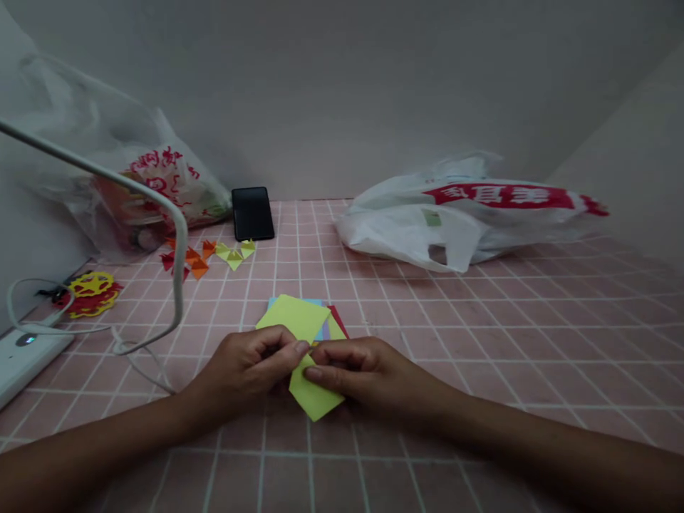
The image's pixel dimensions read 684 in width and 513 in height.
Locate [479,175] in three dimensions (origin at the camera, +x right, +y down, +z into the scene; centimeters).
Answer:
(25.8, -21.3, 54.3)

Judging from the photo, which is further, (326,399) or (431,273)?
(431,273)

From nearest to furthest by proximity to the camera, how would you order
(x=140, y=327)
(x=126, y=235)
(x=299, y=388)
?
(x=299, y=388) < (x=140, y=327) < (x=126, y=235)

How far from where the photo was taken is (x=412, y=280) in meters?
0.378

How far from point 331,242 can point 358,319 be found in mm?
193

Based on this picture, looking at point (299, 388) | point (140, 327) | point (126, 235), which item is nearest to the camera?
point (299, 388)

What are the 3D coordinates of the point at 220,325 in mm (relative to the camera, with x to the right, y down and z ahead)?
(-156, 120, 256)

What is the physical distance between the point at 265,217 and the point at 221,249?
0.398 feet

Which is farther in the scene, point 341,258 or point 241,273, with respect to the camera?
point 341,258

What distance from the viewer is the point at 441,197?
41.1 cm

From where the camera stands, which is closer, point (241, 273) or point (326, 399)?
point (326, 399)

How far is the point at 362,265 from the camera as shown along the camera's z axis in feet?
1.283

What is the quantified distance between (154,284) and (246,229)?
0.668 ft

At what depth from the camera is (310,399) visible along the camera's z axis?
18.5 centimetres

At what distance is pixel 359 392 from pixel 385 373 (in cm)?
2.8

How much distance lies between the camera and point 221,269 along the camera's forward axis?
33.2cm

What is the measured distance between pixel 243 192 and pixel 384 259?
33.4 centimetres

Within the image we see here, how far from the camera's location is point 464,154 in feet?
1.725

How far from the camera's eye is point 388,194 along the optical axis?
43.5 cm

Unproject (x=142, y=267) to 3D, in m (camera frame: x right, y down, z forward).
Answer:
(-0.344, 0.024, 0.309)

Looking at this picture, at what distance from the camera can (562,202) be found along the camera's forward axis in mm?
348

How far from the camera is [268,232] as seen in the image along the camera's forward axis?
0.410 m

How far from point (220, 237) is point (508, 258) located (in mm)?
505
